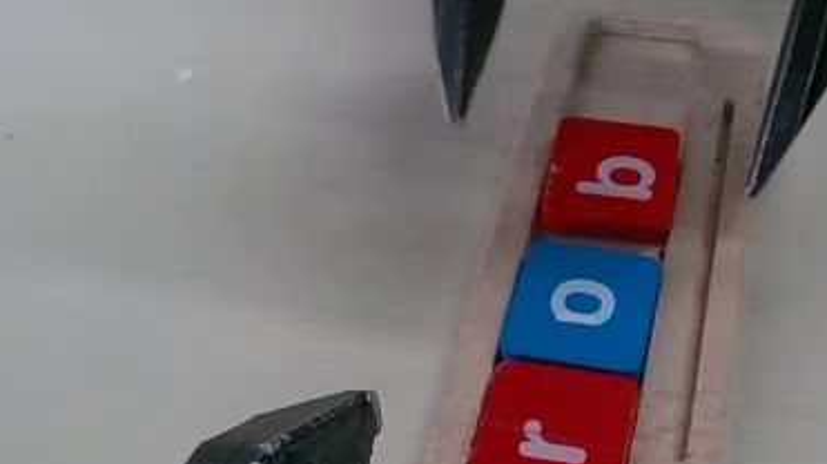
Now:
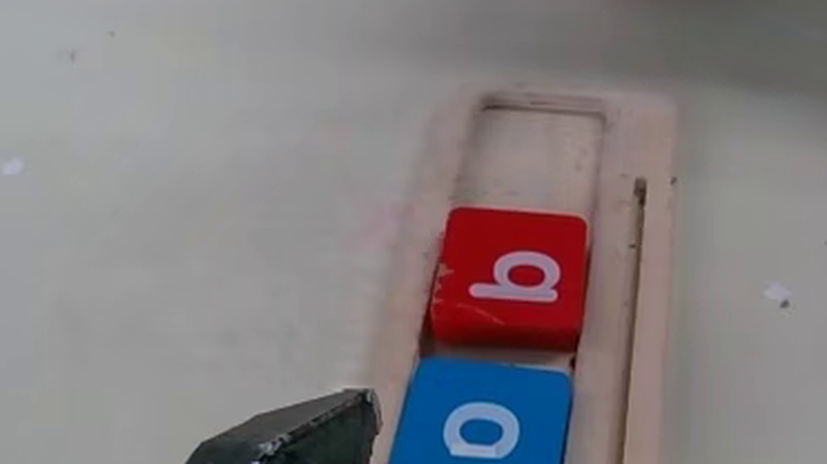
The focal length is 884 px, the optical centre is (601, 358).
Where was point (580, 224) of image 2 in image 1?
[674, 135]
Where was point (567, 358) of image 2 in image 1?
[658, 247]
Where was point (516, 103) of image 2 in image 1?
[621, 30]
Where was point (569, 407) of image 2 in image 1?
[658, 287]
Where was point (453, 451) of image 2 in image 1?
[559, 317]
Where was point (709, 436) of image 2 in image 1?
[780, 320]
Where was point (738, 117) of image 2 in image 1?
hidden
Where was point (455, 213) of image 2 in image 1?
[565, 121]
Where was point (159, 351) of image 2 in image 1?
[311, 227]
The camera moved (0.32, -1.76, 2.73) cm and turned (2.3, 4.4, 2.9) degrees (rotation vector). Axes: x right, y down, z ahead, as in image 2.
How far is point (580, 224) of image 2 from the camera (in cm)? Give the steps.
Same point in image 1: (674, 135)
Lens distortion: small
With the camera's turn undone = (674, 135) rotated by (-2.3, -4.4, -2.9) degrees = (595, 171)
Disparity in y = 171 - 224 = -53 px
Pixels from centre = 171 - 358 = -187 px
Depth = (focal length * move down - pixels from centre * move ahead) / disparity = (884 * (-1.76) - (-187) * 2.73) / (-53) = (-1555.84 - (-510.51)) / (-53) = -1045.33 / (-53) = 19.7 cm
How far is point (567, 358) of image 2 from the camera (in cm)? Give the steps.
Same point in image 1: (658, 247)
Lens distortion: small
With the camera's turn undone = (658, 247) rotated by (-2.3, -4.4, -2.9) degrees = (585, 282)
Disparity in y = 282 - 358 = -76 px
Pixels from centre = 282 - 358 = -76 px
Depth = (focal length * move down - pixels from centre * move ahead) / disparity = (884 * (-1.76) - (-76) * 2.73) / (-76) = (-1555.84 - (-207.48)) / (-76) = -1348.36 / (-76) = 17.7 cm
